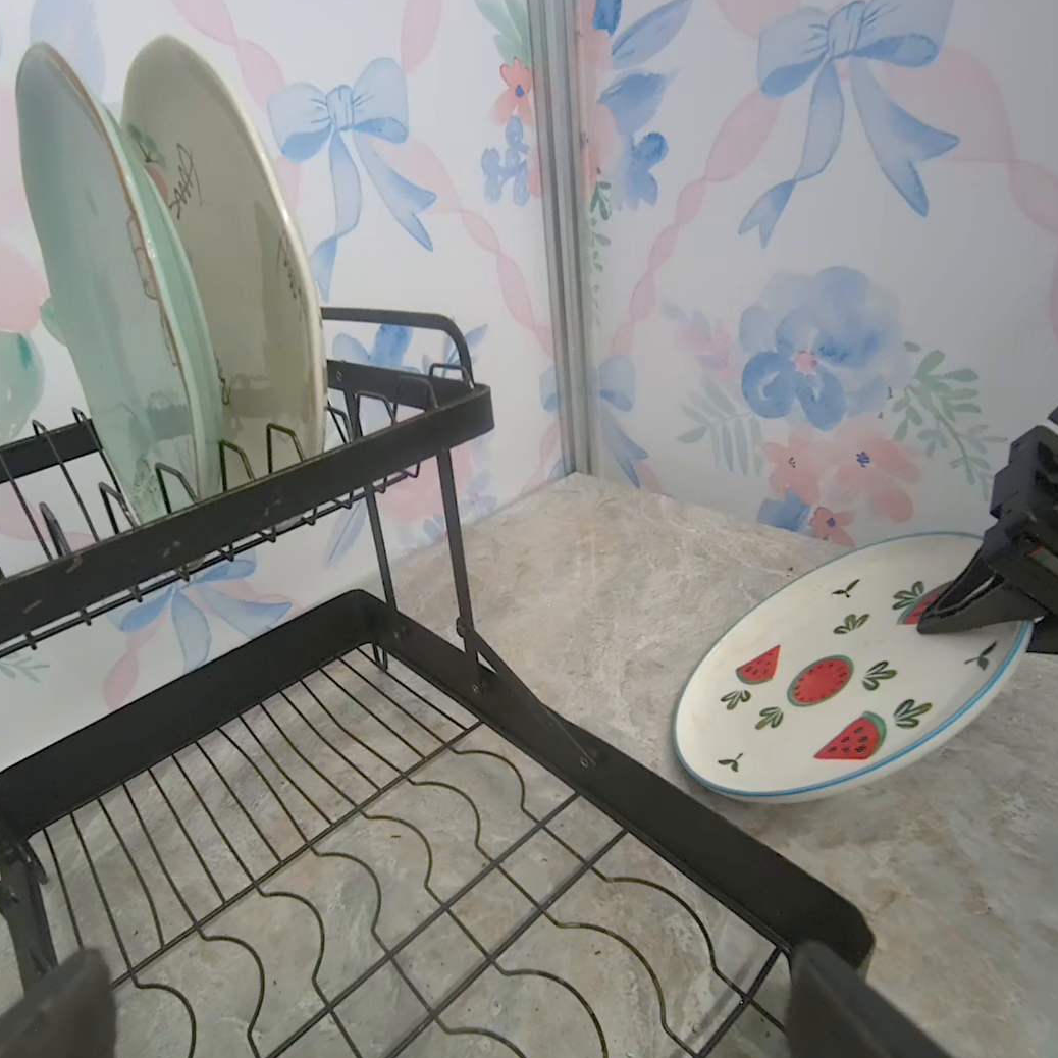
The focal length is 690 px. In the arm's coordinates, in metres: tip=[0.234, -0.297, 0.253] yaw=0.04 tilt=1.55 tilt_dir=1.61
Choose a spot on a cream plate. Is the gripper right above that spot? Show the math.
Cream plate: pixel (183, 113)
Going straight down, the gripper lands: below the picture
Error right in the picture ≈ -0.087 m
Error up in the picture ≈ 0.284 m
Picture right, in the arm's axes = (cos(yaw), sin(yaw)) = (cos(0.04), sin(0.04)) = (0.999, 0.040)
Picture up, in the arm's axes = (-sin(yaw), cos(yaw)) = (-0.040, 0.999)
Move = error right × picture right + error up × picture up = -0.087 × (0.999, 0.040) + 0.284 × (-0.040, 0.999) = (-0.098, 0.280) m
New position = tip + move = (0.234, -0.297) + (-0.098, 0.280) = (0.136, -0.017) m
Length of the move = √((-0.098)² + 0.280²) = 0.297 m
Lined up (within 0.02 m)? 0.297 ≥ 0.02, so no
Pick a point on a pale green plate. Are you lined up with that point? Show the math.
Pale green plate: pixel (82, 241)
Going straight down, the gripper lands: below the picture
Error right in the picture ≈ -0.150 m
Error up in the picture ≈ 0.292 m
Picture right, in the arm's axes = (cos(yaw), sin(yaw)) = (cos(0.04), sin(0.04)) = (0.999, 0.040)
Picture up, in the arm's axes = (-sin(yaw), cos(yaw)) = (-0.040, 0.999)
Move = error right × picture right + error up × picture up = -0.150 × (0.999, 0.040) + 0.292 × (-0.040, 0.999) = (-0.162, 0.286) m
New position = tip + move = (0.234, -0.297) + (-0.162, 0.286) = (0.072, -0.011) m
Length of the move = √((-0.162)² + 0.286²) = 0.329 m
Lined up (within 0.02 m)? 0.329 ≥ 0.02, so no
